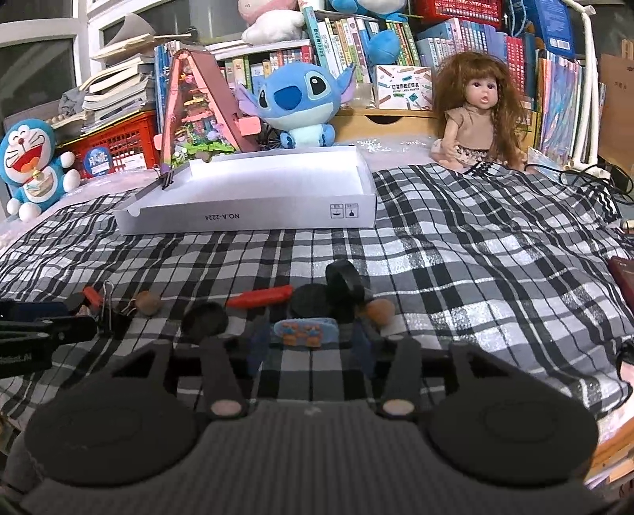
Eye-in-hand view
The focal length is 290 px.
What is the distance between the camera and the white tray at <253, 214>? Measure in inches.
~11 in.
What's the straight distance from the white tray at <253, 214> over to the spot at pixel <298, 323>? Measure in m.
~0.15 m.
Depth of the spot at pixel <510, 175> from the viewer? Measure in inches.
~15 in.
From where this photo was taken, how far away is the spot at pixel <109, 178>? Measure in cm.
~56 cm.
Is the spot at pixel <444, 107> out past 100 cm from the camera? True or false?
False.
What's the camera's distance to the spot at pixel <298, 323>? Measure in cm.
~17 cm.
